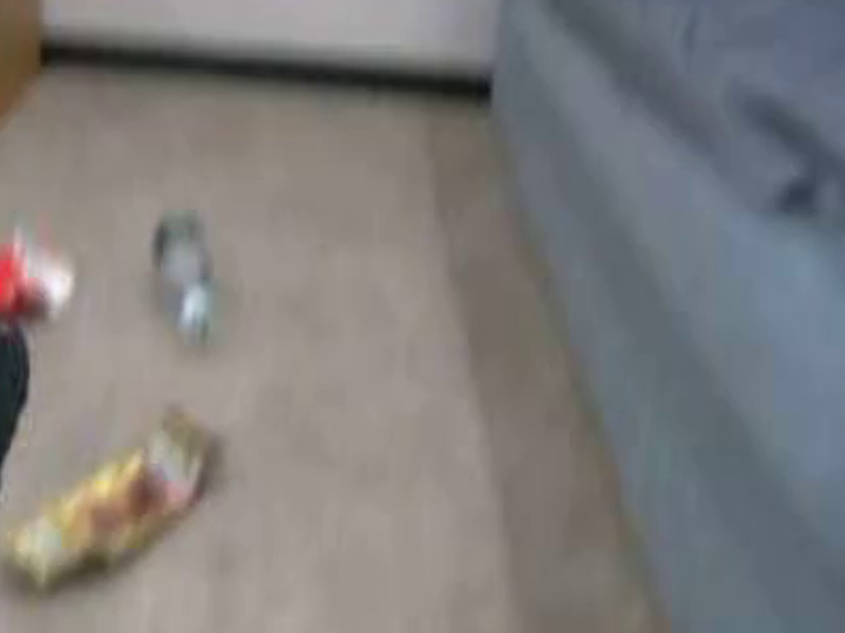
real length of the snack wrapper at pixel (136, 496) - 20 cm
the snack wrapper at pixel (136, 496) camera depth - 87 cm
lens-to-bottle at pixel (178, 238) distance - 117 cm
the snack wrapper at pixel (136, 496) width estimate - 7 cm
